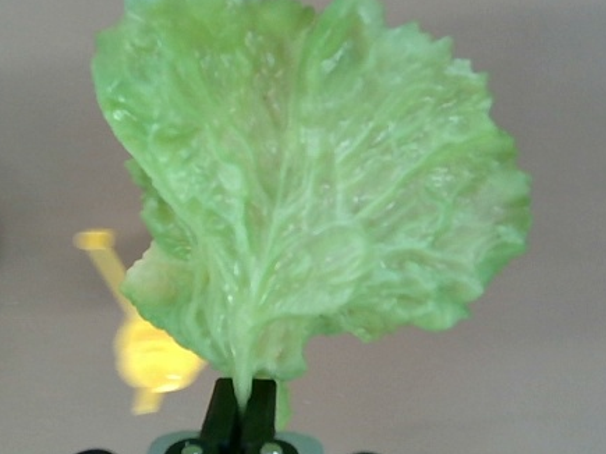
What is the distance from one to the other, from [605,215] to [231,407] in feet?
1.305

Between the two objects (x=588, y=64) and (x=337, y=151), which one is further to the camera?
(x=588, y=64)

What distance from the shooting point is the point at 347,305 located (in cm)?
13.9

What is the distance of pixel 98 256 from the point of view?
1.424ft

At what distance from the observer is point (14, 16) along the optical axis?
13.78 inches

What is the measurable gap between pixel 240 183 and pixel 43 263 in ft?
1.227

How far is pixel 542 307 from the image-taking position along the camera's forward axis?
47.5 cm

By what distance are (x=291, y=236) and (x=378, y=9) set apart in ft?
0.187

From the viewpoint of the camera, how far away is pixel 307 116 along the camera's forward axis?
122 millimetres

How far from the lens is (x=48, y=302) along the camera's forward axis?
45.1 centimetres

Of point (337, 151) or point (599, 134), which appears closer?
point (337, 151)

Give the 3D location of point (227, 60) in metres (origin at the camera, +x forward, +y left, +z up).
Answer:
(0.118, 0.017, 0.037)

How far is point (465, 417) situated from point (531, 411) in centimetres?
6.3

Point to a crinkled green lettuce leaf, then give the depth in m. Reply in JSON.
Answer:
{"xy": [308, 180], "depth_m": 0.124}

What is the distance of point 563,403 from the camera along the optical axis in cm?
52.6

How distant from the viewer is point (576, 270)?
18.08 inches

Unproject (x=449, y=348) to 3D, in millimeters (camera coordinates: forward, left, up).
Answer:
(491, -131, -109)
